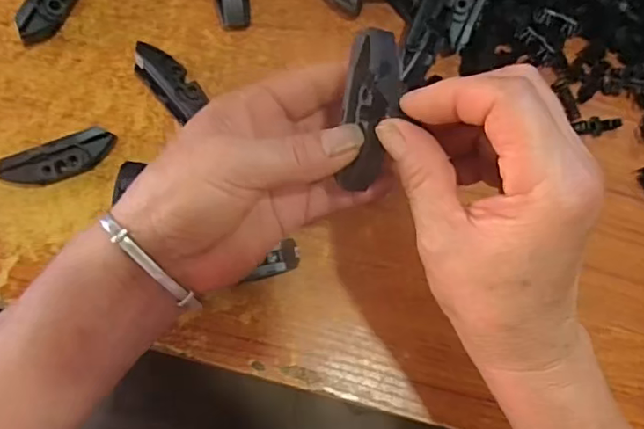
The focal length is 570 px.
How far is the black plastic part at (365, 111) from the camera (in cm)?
25.5
